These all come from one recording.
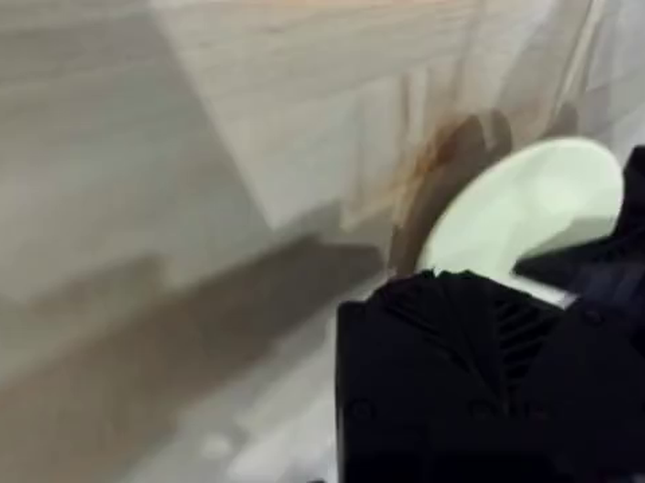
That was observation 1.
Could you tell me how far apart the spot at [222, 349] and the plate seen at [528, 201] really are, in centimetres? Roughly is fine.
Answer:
about 14 cm
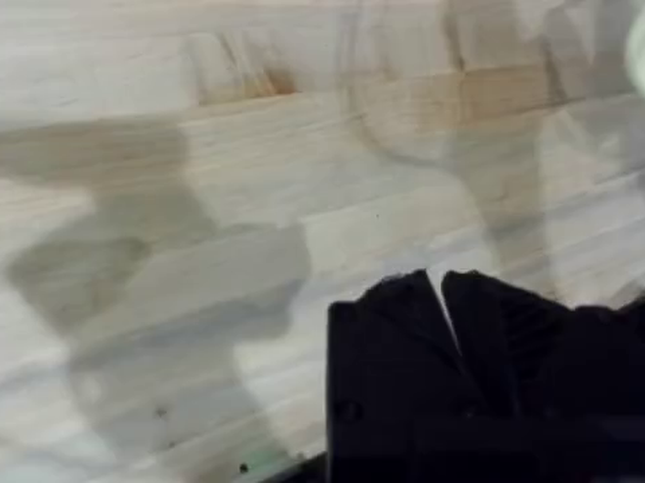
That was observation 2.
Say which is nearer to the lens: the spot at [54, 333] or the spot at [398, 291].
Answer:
the spot at [398, 291]
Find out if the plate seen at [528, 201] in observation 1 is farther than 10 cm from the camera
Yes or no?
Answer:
yes
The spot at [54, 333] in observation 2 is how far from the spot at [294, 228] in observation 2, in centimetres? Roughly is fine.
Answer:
about 17 cm
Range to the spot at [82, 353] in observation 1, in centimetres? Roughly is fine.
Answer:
about 12 cm
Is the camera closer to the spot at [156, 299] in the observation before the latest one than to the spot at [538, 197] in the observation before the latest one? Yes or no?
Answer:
yes
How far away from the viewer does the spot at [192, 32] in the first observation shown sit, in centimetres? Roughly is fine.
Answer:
about 10 cm
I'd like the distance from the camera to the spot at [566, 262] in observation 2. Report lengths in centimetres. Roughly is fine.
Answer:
about 52 cm
